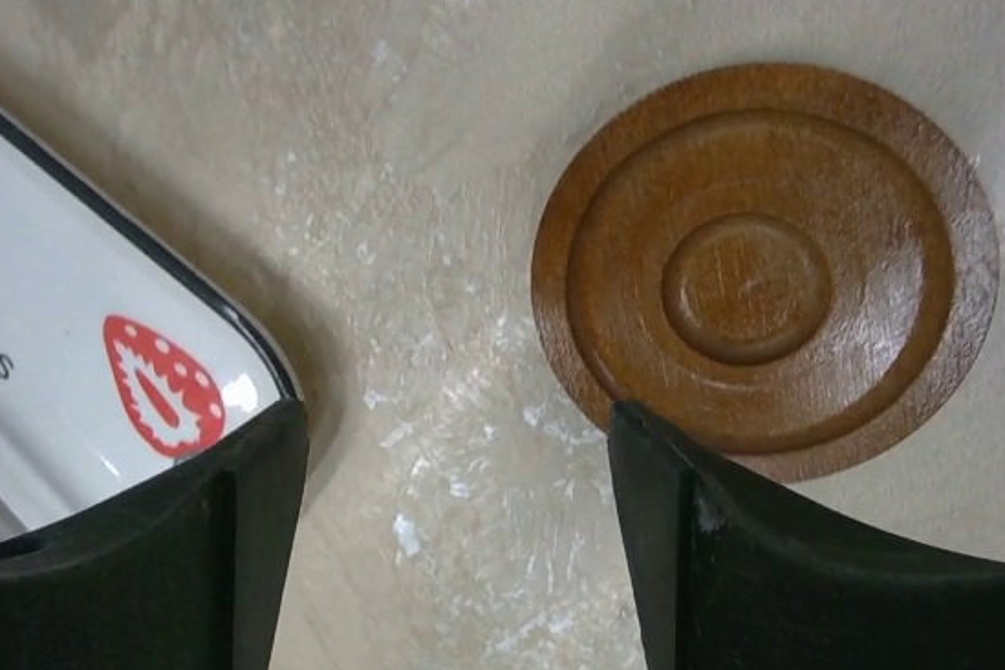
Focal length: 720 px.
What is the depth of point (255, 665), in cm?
11.2
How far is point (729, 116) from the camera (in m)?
0.172
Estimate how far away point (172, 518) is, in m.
0.085
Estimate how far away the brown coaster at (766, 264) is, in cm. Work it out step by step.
Real span ≈ 11.1 cm
Opposite edges: (550, 198), (988, 330)
Span in pixels = sqrt((988 - 550)^2 + (330 - 198)^2) = 457 px
Depth = focal length * real span / span in pixels = 720 * 11.1 / 457 = 17.5 cm
